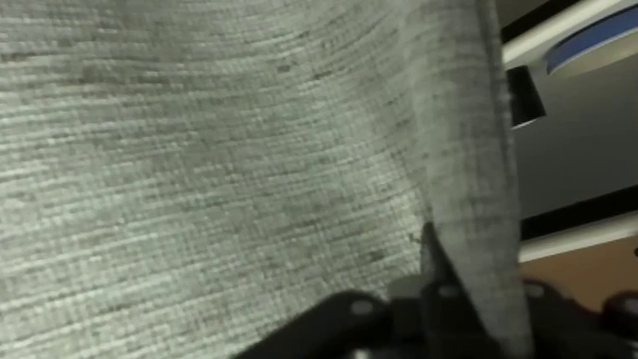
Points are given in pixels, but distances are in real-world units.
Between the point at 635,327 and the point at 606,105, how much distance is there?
3.696 ft

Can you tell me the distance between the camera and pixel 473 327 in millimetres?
113

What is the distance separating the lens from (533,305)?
12.2 cm

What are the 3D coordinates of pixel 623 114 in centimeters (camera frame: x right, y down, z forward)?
(55.0, -11.7, 111.1)

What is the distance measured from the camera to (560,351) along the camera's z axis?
0.328 feet

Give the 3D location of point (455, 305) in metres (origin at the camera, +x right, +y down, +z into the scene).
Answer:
(0.027, 0.025, 0.121)

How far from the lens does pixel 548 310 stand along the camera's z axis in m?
0.120

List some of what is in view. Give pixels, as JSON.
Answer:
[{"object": "pale grey curtain", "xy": [147, 157]}]

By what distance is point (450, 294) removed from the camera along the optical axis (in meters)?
0.125

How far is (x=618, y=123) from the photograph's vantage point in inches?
44.01

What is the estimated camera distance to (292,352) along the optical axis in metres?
0.107

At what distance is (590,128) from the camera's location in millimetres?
1151
